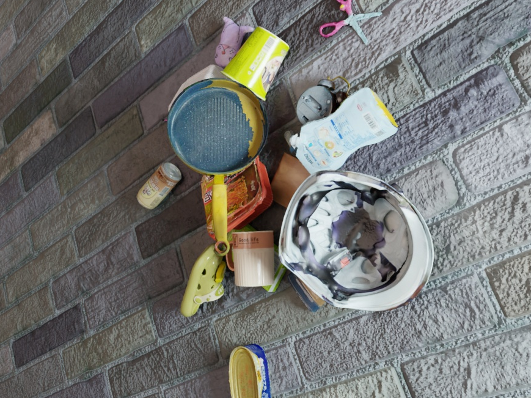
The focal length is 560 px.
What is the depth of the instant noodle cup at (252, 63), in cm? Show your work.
Opposite edges: (277, 35), (242, 85)
True span ~ 12.5 cm
Span in the image = sqrt((277 - 242)**2 + (85 - 35)**2) = 61 px
Distance = focal length * true span / span in the image = 560 * 12.5 / 61 = 114.8 cm
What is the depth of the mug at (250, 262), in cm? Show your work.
Opposite edges: (252, 231), (252, 287)
True span ~ 11.1 cm
Span in the image = 287 - 231 = 56 px
Distance = focal length * true span / span in the image = 560 * 11.1 / 56 = 111.0 cm
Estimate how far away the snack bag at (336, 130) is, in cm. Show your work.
Opposite edges: (299, 160), (385, 105)
True span ~ 18.9 cm
Span in the image = sqrt((385 - 299)**2 + (160 - 105)**2) = 102 px
Distance = focal length * true span / span in the image = 560 * 18.9 / 102 = 103.8 cm
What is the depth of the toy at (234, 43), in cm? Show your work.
Opposite edges: (238, 25), (222, 67)
True span ~ 10.3 cm
Span in the image = sqrt((238 - 222)**2 + (67 - 25)**2) = 45 px
Distance = focal length * true span / span in the image = 560 * 10.3 / 45 = 128.2 cm
